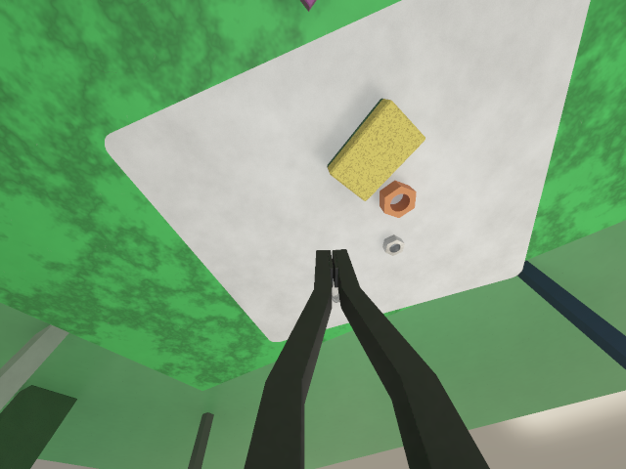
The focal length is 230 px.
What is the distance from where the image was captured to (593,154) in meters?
0.285

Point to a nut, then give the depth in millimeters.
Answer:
(400, 205), 295 millimeters

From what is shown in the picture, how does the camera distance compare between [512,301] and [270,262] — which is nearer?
[270,262]

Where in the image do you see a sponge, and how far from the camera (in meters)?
(376, 149), 0.235 meters

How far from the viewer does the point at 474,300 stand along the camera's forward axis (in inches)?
59.56

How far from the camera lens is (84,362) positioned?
159.0cm

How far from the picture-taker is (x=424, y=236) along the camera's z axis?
0.338 m

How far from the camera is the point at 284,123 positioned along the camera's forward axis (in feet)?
0.785

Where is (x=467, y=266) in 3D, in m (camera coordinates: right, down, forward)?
(0.259, 0.053, 0.380)

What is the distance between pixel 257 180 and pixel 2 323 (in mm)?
2105

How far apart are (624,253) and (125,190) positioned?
2369 millimetres

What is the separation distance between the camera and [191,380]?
1.729 ft

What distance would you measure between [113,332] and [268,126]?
0.462 m

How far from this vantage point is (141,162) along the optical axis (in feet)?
0.823

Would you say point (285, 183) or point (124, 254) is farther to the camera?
point (124, 254)

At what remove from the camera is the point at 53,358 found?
1531 millimetres

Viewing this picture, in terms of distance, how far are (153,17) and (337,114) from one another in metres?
0.175

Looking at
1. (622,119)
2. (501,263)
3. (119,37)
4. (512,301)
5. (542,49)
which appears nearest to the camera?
(119,37)

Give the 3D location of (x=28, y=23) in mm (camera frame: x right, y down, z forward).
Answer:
(-232, -172, 185)
